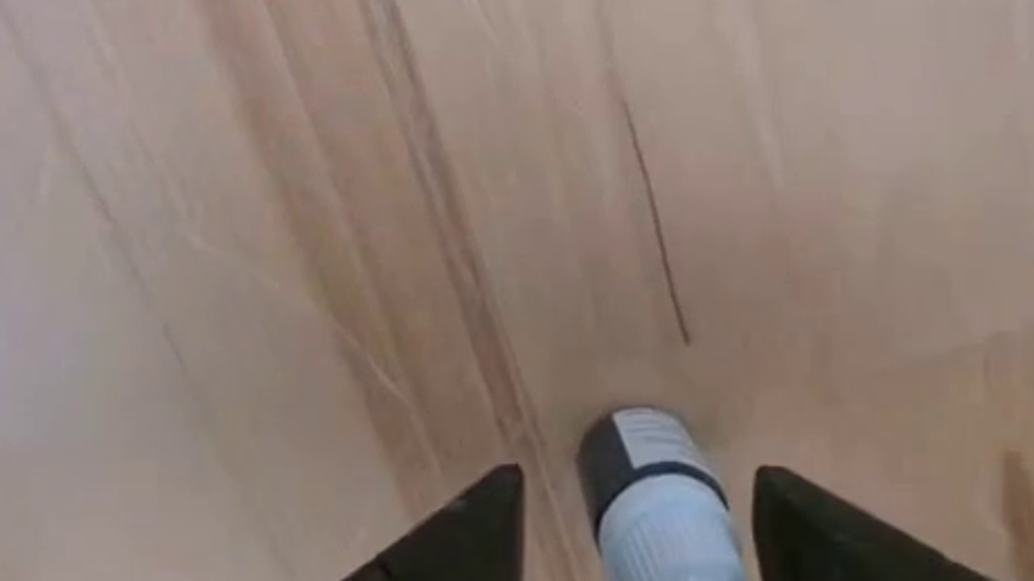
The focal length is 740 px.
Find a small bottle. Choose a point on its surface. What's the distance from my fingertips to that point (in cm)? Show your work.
Where the fingertips would meet: at (658, 503), depth ≈ 10.9 cm
Small bottle: at (670, 548), depth ≈ 9.1 cm
Ahead = object depth - fingertip depth = 9.1 - 10.9 = -1.8 cm
Right of the fingertips ≈ 0.0 cm
Down from the fingertips ≈ 0.3 cm
Straight-line distance = √(ahead² + right² + down²) = √((-1.8)² + 0.0² + 0.3²) = 1.8 cm
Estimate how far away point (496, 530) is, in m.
0.083
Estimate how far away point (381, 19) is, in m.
0.096
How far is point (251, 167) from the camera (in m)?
0.100
